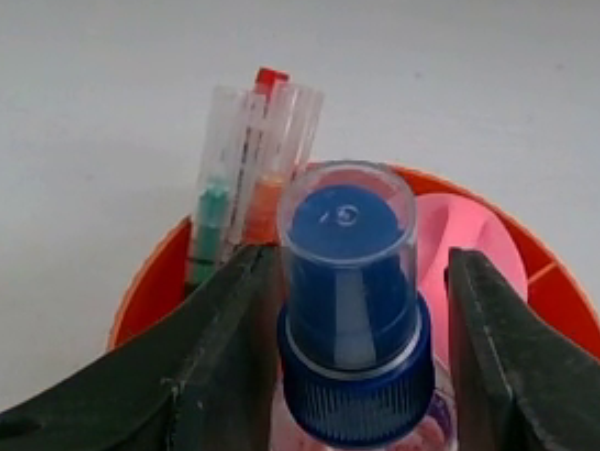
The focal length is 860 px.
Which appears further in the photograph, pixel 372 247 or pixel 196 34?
pixel 196 34

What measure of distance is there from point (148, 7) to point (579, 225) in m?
0.233

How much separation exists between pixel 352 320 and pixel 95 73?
1.046 feet

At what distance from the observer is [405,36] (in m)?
0.446

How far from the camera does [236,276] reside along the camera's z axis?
13.0 cm

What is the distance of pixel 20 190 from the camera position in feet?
1.177

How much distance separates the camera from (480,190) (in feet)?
1.306

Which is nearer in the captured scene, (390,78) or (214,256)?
(214,256)

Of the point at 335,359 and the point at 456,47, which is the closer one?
the point at 335,359

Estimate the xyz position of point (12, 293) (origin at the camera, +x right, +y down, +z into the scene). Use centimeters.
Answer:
(-10.6, 2.5, 33.5)

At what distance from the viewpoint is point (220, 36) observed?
0.423 meters

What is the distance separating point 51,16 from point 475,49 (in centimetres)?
21.3

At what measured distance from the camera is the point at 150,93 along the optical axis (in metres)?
0.397

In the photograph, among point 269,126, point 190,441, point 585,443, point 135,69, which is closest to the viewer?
point 585,443

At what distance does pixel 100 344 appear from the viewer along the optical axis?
0.330 meters

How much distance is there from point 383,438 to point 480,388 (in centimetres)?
2.9

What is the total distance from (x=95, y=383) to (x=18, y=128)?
304mm

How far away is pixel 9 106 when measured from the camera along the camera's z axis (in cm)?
38.0

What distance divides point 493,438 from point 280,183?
166 mm

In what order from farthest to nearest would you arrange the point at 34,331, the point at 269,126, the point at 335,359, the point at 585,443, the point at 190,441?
the point at 34,331 > the point at 269,126 > the point at 335,359 > the point at 190,441 > the point at 585,443

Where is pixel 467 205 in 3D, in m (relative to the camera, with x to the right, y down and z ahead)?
(0.038, -0.004, 0.191)

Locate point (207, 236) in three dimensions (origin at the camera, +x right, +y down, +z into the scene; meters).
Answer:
(-0.025, 0.003, 0.247)

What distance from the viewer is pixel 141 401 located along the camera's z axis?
8.5 centimetres
